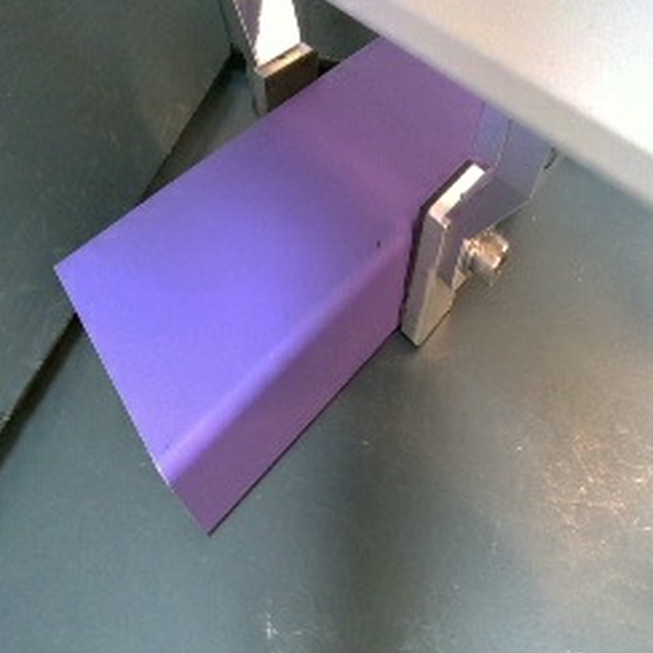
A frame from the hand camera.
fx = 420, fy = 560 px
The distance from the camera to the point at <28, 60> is 14 cm.
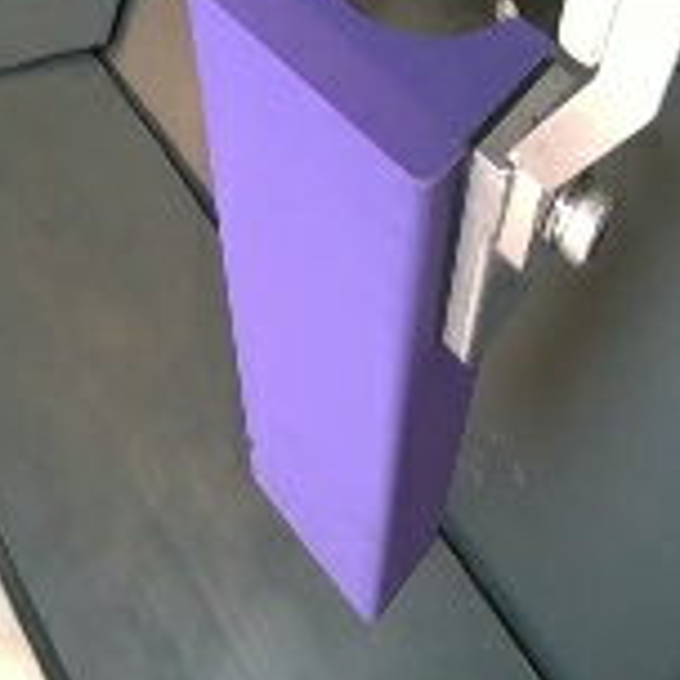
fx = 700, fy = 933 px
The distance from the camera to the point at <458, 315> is 12 cm.
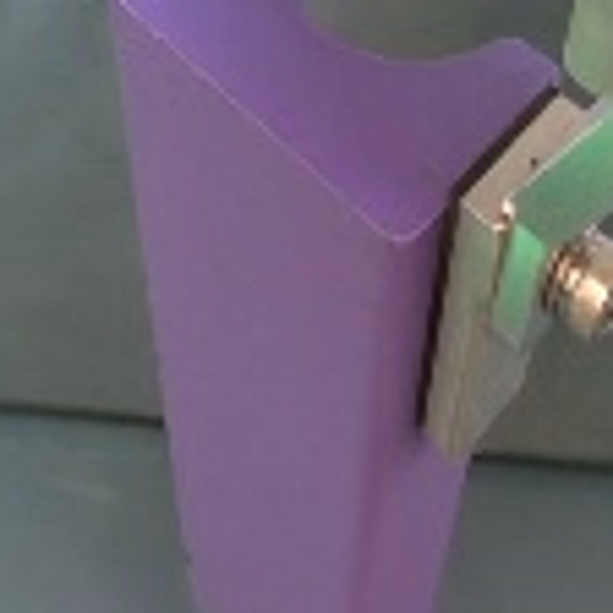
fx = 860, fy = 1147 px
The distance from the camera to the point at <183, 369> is 17 cm.
